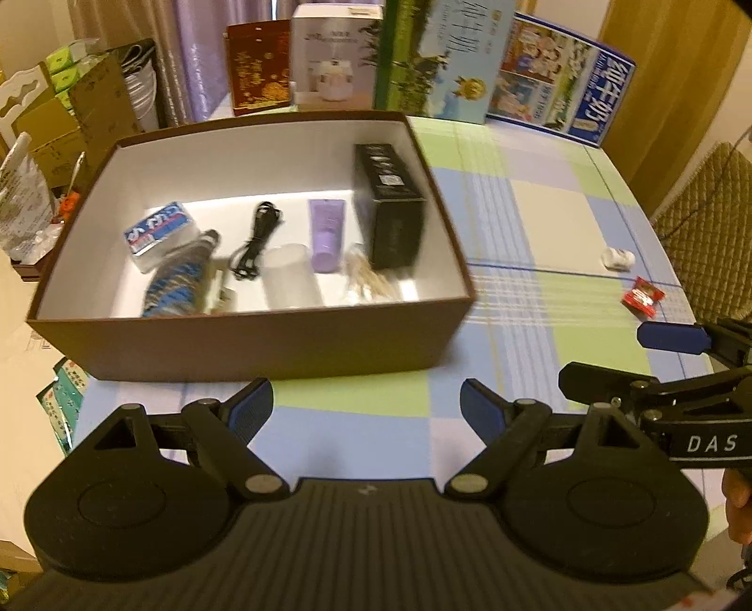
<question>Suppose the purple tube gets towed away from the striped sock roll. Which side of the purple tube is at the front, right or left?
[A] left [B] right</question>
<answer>[B] right</answer>
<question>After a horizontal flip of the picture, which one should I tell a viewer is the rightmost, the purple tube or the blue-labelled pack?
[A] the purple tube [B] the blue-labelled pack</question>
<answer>[B] the blue-labelled pack</answer>
